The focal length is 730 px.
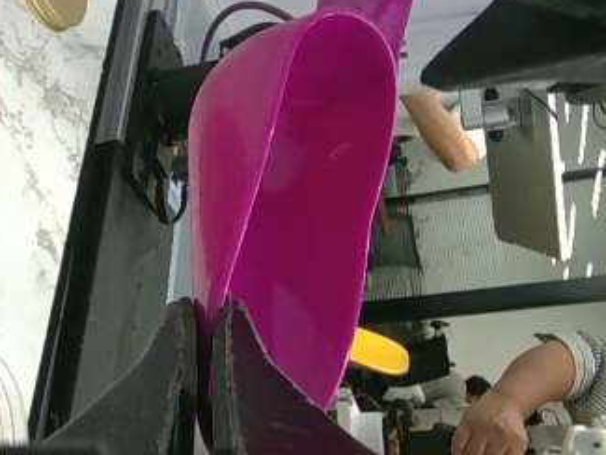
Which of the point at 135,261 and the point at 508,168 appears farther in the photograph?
the point at 508,168

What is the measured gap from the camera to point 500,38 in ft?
0.980

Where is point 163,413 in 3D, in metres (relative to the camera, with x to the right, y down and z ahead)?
(-0.017, 0.022, 0.085)

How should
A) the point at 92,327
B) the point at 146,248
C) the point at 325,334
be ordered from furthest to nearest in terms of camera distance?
the point at 146,248 → the point at 92,327 → the point at 325,334

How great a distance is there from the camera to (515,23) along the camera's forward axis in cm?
30.3

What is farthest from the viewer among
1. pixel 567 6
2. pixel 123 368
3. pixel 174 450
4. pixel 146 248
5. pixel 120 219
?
pixel 146 248

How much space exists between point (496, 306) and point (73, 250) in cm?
398.5

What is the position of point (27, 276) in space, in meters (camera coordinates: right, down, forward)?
(-0.157, 0.028, 0.402)

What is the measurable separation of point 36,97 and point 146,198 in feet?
0.512

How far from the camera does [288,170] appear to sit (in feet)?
0.560

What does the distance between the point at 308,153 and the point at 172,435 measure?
0.100 metres

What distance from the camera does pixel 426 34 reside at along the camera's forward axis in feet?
3.280

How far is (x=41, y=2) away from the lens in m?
0.449

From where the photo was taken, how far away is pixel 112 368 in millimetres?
489

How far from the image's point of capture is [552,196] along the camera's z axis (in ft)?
3.558

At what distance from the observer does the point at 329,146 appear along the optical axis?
169 mm

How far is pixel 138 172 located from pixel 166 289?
10.3 centimetres

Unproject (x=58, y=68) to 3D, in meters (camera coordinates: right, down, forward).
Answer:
(-0.164, -0.107, 0.475)

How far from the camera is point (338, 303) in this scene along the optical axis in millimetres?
163

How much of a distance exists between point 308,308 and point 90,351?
0.336 m

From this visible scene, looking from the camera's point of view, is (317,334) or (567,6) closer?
(317,334)

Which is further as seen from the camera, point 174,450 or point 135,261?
point 135,261

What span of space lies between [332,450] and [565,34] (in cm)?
26.0
